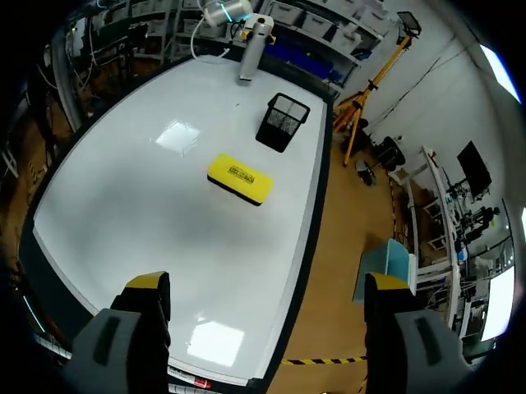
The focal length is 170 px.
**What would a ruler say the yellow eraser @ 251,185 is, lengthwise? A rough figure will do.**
Approximately 4 in.

